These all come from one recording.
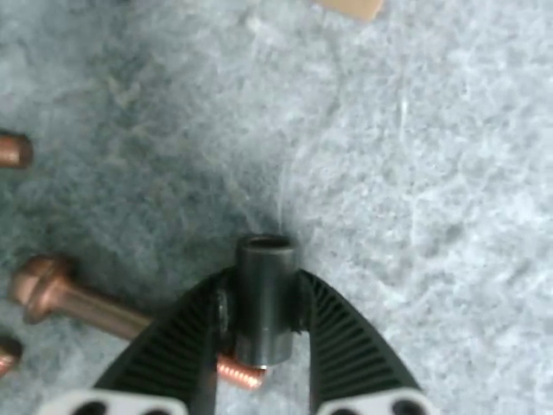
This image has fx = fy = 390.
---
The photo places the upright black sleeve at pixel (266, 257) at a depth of 0.102 metres.
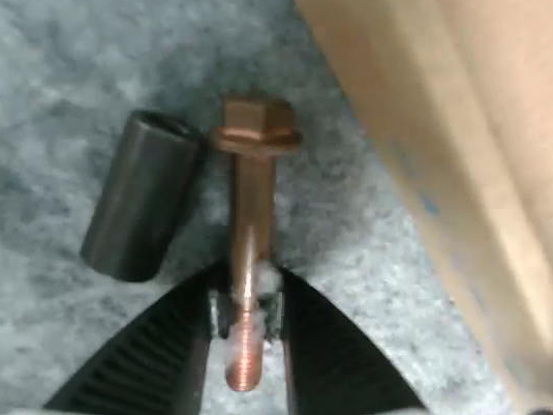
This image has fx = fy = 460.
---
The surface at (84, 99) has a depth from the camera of 0.091 metres.
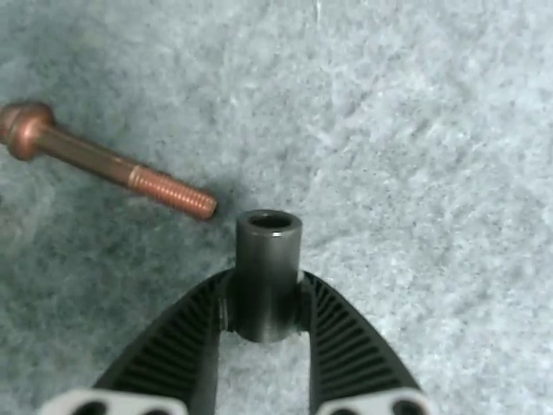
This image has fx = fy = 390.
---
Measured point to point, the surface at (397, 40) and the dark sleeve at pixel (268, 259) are 0.114 metres apart.
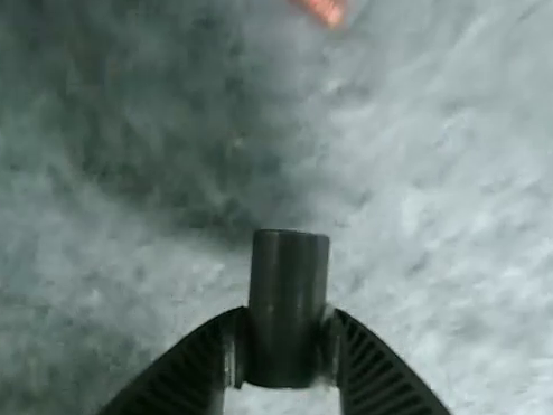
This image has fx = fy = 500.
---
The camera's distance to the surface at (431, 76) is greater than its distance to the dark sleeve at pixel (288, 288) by 0.035 metres.
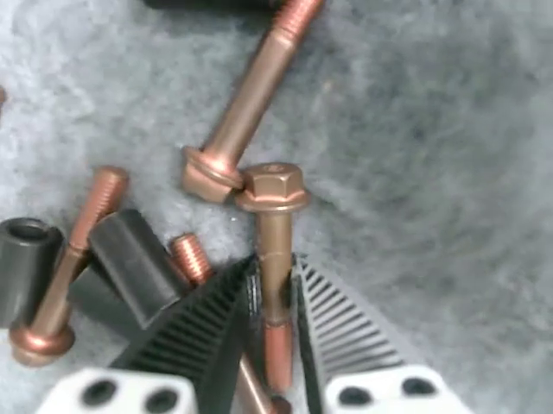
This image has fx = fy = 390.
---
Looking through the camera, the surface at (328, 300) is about 0.101 metres away.
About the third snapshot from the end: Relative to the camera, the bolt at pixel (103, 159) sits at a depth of 0.129 metres.
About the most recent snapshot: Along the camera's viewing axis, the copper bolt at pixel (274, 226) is 0.107 metres out.
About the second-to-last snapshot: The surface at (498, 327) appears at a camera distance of 0.155 metres.
